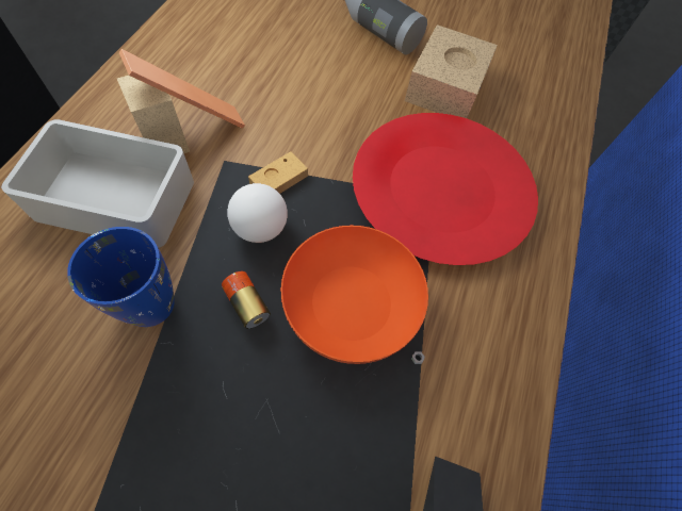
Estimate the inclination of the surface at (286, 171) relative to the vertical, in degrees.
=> 90°
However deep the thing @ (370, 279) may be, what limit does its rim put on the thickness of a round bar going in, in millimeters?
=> 165 mm
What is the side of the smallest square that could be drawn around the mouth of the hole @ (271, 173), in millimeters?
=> 20 mm
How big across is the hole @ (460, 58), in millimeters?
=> 52 mm
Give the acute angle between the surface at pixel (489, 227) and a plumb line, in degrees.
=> 74°
